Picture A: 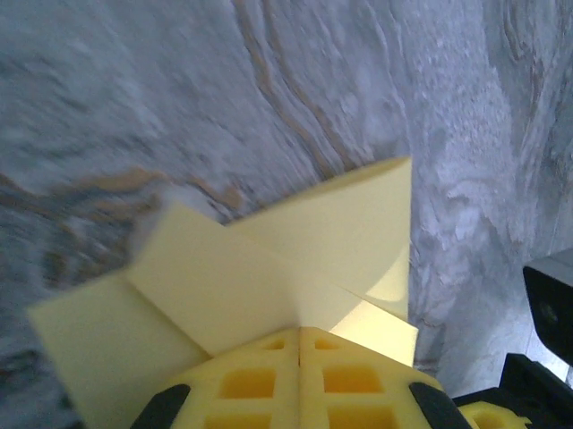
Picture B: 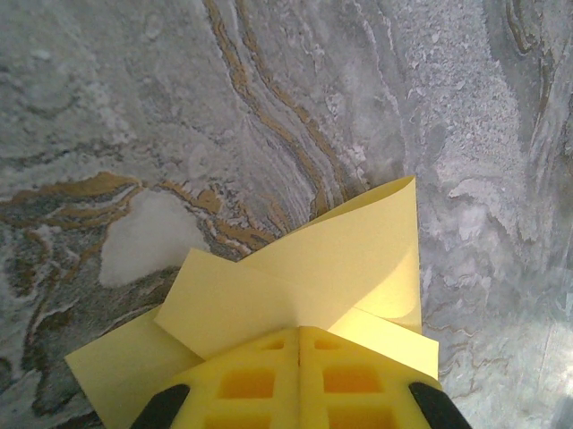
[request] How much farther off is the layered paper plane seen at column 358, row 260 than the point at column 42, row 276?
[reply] Depth difference is 4.5 cm.
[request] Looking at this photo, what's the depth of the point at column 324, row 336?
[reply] 8.3 cm or so.
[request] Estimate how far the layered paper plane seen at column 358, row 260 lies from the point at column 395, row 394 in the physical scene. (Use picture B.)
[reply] roughly 4.4 cm
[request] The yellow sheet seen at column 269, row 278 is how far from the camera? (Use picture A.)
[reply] Somewhere near 8.3 cm.
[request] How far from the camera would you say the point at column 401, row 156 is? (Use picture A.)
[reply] Somewhere near 11.1 cm.
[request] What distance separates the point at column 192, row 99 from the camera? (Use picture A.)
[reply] Estimated at 6.3 cm.
